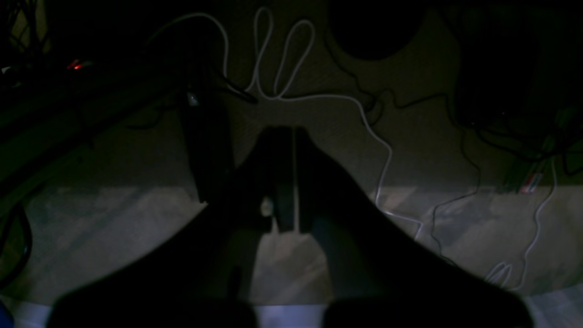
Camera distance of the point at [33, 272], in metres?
Around 0.892 m.
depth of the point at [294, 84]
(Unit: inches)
The depth is 25.0 in.
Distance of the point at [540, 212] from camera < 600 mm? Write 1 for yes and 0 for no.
0
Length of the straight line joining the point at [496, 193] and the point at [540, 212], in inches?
My estimate is 9.0 in.
